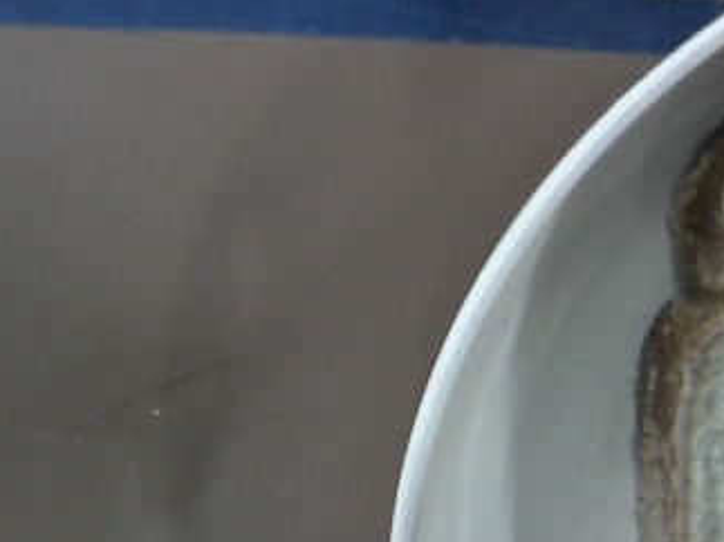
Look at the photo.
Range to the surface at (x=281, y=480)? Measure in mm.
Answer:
It's about 178 mm away.
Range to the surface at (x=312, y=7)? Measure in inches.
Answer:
Estimated at 6.1 in.
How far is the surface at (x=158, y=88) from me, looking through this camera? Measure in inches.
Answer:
6.1 in, roughly.
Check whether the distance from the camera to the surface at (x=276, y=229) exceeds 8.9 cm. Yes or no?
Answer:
yes
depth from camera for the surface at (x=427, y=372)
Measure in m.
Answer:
I'd estimate 0.177 m.
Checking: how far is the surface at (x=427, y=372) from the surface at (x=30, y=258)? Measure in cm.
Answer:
Roughly 6.8 cm.
